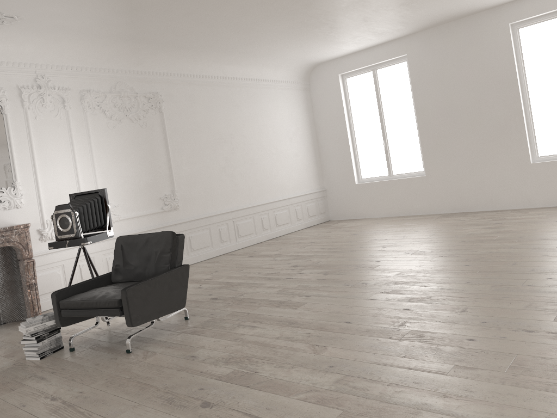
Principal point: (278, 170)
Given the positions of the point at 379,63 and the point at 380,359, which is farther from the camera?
the point at 379,63

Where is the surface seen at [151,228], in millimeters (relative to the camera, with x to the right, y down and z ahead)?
(-2117, 963, 8013)

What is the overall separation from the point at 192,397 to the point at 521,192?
787 cm

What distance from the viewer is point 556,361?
292cm

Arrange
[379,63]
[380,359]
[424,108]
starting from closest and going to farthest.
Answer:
[380,359] → [424,108] → [379,63]

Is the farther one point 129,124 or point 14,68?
point 129,124

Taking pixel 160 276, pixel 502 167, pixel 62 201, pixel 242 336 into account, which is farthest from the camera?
pixel 502 167

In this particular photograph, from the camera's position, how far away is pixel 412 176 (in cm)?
1061

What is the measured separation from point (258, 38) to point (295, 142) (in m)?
3.20

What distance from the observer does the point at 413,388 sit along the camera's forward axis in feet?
9.39

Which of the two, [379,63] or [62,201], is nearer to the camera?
[62,201]

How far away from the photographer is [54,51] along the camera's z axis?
7.05 metres

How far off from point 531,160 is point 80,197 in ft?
25.5

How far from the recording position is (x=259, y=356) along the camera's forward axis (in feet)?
12.3

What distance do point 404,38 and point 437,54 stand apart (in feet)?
2.73

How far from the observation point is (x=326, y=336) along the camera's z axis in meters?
3.95

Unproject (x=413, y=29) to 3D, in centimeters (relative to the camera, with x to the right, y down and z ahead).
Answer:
(273, -285, 971)

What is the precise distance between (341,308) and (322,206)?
23.4ft

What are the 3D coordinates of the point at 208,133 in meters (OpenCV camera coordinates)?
(-1.35, -0.71, 9.26)

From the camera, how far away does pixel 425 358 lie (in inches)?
128

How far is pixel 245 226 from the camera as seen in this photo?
381 inches

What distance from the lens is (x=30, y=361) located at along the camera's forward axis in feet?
14.8

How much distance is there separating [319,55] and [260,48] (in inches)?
74.0
